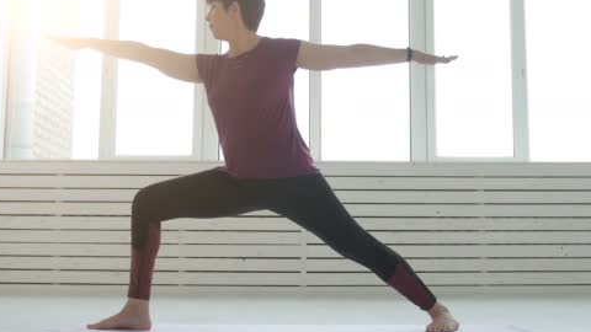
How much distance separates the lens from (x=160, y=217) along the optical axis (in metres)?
2.12

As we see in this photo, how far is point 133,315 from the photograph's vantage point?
2.15 m

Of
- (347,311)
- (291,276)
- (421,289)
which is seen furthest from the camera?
(291,276)

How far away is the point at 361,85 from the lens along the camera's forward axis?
456 centimetres

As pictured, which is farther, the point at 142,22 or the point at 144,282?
the point at 142,22

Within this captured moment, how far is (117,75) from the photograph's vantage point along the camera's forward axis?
15.0 ft

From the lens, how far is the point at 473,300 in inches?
141

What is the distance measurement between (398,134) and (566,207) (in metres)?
1.21

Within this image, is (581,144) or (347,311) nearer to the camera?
(347,311)

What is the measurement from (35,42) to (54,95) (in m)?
0.40

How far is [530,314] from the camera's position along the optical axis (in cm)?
293

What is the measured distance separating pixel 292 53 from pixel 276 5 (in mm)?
2618

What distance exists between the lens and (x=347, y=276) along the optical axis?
13.1 feet

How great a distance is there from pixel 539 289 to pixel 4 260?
3337 millimetres

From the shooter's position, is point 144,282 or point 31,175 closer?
point 144,282

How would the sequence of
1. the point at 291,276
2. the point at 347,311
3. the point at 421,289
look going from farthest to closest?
the point at 291,276, the point at 347,311, the point at 421,289

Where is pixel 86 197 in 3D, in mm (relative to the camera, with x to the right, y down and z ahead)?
(-1312, 197, 4086)

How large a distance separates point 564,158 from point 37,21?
12.8ft

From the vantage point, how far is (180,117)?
454 centimetres

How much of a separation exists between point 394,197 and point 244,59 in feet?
7.18

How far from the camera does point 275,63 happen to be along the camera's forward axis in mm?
2098

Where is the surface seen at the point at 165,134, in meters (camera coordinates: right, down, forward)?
(-0.91, -0.22, 4.53)

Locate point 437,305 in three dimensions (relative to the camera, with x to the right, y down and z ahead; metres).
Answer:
(0.49, 0.48, 2.19)
